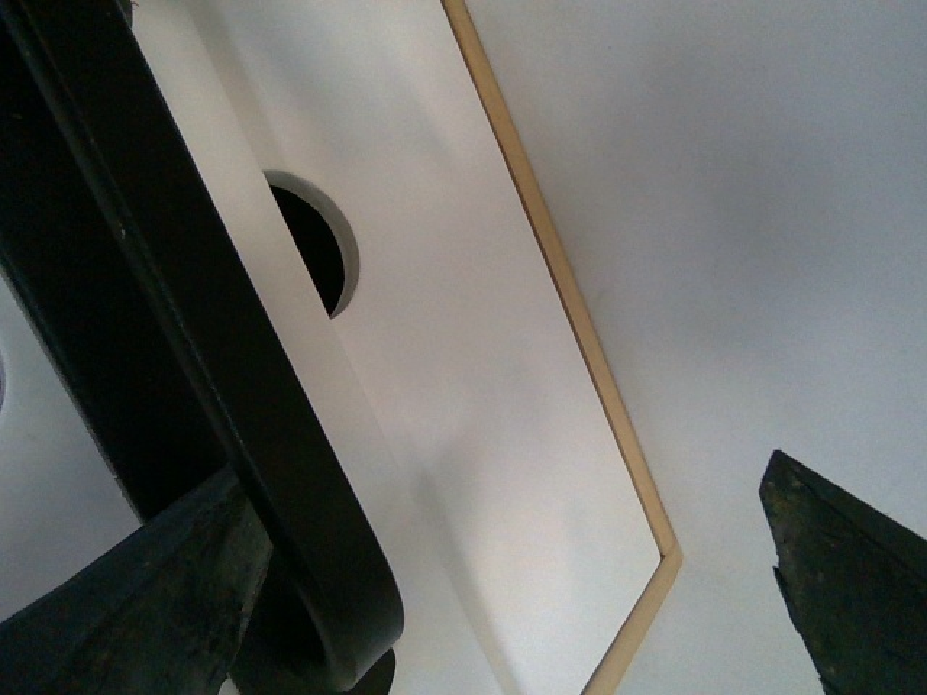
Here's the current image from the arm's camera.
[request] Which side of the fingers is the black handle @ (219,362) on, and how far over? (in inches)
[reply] left: 1.7 inches
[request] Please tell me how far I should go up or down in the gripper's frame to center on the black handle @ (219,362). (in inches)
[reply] up: 1.0 inches
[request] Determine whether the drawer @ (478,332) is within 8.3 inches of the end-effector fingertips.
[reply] yes
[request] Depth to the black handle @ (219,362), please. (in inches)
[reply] around 3.3 inches
